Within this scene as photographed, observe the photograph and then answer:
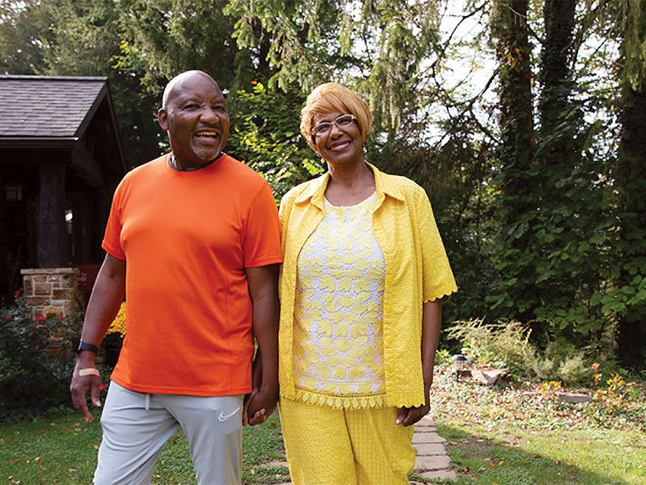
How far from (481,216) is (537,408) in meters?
4.26

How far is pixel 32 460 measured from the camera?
404cm

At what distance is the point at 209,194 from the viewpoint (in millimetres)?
1846

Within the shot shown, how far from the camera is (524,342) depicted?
6.43 meters

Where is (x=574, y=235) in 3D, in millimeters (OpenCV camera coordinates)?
(2963, -85, 7013)

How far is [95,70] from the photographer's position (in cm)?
1475

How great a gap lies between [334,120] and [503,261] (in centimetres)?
637

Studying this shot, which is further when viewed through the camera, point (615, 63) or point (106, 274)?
point (615, 63)

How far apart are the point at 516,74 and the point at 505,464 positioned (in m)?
5.68

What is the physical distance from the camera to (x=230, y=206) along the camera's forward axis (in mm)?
1838

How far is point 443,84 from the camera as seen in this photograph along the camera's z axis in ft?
27.6

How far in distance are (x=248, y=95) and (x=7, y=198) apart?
4197 millimetres

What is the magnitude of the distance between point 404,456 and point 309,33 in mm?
5345

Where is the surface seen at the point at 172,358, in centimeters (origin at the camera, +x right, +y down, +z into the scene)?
(-45, 35, 179)

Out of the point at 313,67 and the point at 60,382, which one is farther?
the point at 313,67

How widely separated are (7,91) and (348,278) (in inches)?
291

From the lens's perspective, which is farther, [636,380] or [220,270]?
[636,380]

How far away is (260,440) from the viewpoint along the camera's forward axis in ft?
14.2

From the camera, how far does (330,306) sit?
190 centimetres

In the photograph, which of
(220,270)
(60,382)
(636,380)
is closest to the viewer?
(220,270)

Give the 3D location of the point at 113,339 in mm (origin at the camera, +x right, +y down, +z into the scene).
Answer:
(-2476, 1139, 7004)

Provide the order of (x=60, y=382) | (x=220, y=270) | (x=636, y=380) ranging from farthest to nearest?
(x=636, y=380)
(x=60, y=382)
(x=220, y=270)

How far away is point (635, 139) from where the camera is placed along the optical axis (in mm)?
6820
